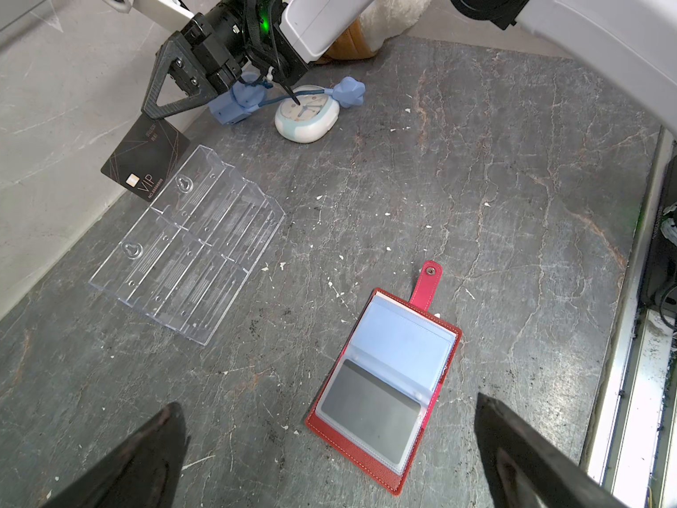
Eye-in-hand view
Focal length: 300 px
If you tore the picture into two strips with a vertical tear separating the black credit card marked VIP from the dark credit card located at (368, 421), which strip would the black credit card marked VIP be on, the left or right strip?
left
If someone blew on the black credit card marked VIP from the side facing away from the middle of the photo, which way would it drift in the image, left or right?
right
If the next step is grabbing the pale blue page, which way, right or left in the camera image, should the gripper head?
right
